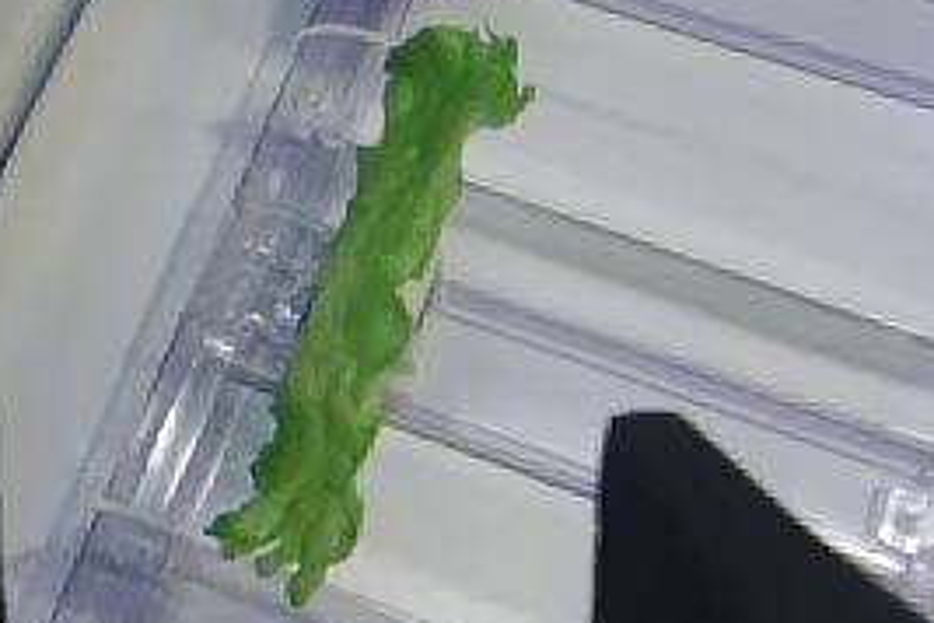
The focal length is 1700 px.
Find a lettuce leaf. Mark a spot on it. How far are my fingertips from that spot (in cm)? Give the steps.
Where the fingertips would meet: at (304, 497), depth: about 12.2 cm
Lettuce leaf: at (379, 278), depth: about 28.1 cm
Forward = object depth - fingertip depth = 28.1 - 12.2 = 15.9 cm
Right of the fingertips: about 1.2 cm
Down from the fingertips: about -0.3 cm
Total distance = sqrt(forward^2 + right^2 + down^2) = sqrt(15.9^2 + 1.2^2 + (-0.3)^2) = 15.9 cm
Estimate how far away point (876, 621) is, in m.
0.087
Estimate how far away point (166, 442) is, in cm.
36.8
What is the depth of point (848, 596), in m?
0.090
